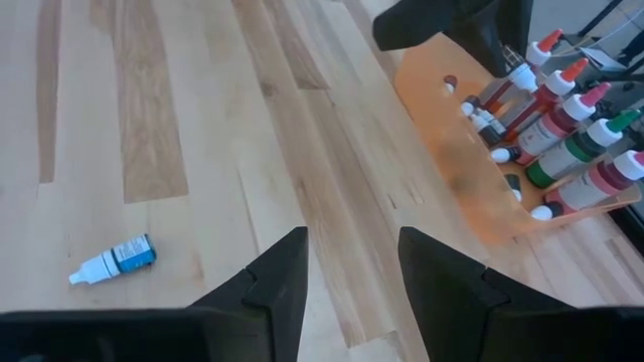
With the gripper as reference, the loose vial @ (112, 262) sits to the left.
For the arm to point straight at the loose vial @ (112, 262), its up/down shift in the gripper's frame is 2.6 in down.
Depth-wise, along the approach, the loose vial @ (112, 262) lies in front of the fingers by 3.1 in.
